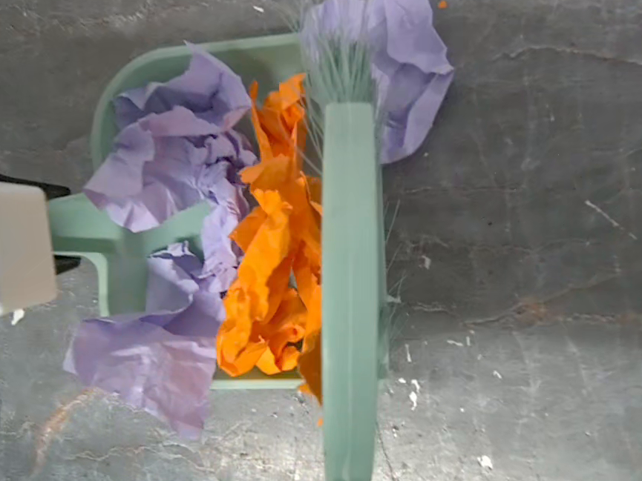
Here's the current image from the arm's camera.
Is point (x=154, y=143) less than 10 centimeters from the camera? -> no
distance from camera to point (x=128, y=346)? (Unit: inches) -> ~8.0 inches
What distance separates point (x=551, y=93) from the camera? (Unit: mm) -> ~206 millimeters
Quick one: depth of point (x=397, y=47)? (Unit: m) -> ~0.218 meters
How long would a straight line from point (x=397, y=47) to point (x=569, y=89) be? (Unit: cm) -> ~7.2 centimeters
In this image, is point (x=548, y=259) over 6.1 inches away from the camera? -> yes
